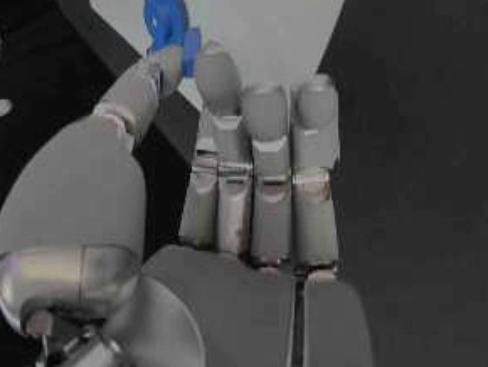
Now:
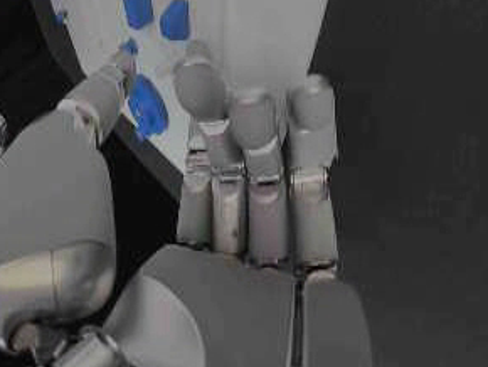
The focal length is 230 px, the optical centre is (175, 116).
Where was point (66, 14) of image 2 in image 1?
out of view
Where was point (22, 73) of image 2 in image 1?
[24, 29]
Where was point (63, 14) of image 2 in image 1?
out of view
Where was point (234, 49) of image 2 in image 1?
out of view
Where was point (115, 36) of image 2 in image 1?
out of view
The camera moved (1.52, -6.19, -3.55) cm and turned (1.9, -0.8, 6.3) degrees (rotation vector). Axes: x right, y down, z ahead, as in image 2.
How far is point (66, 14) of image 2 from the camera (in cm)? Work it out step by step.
Same point in image 1: out of view, so can't triangulate
Depth by eye ≈ 29.5 cm
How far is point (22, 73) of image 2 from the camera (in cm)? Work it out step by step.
Same point in image 1: (24, 29)
Lens distortion: too large to triangulate
Depth by eye ≈ 119.6 cm
